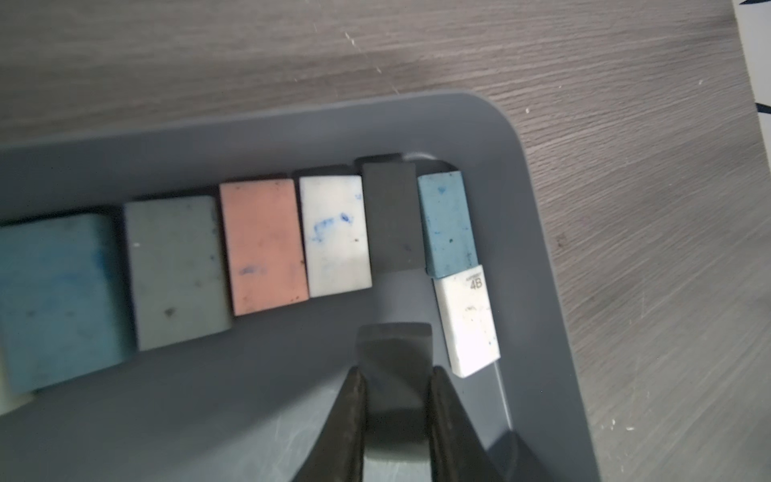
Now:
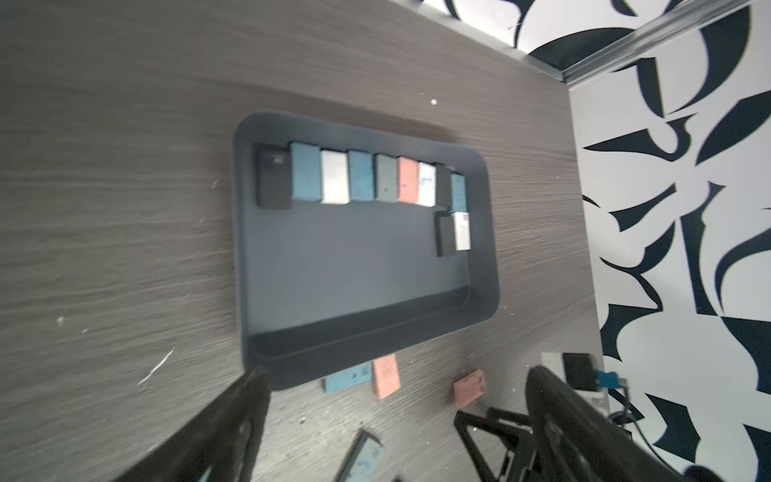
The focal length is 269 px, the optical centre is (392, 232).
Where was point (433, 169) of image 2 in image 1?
[352, 184]
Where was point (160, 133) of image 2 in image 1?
out of view
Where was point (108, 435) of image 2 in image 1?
out of view
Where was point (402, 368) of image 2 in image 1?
out of view
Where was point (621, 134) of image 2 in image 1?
out of view
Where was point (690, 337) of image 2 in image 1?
out of view
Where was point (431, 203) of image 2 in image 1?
[361, 280]
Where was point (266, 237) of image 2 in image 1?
out of view
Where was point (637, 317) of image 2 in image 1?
out of view
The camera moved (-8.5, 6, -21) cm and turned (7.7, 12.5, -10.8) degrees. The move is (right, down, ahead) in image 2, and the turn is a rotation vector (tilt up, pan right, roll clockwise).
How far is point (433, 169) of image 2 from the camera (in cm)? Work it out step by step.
Match in image 1: (352, 184)
Lens distortion: small
Corrected for the turn = (352, 184) rotated by (-7.7, -12.5, 10.8) degrees = (297, 206)
Disparity in x = 297 - 433 = -136 px
Pixels from centre = 297 - 392 = -95 px
Depth = (focal length * move right - pixels from centre * move ahead) / disparity = (269 * (-8.5) - (-95) * (-21)) / (-136) = (-2286.5 - 1995) / (-136) = -4281.5 / (-136) = 31.5 cm
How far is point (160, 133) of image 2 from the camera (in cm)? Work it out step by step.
Match in image 1: out of view, so can't triangulate
Depth: about 19.1 cm
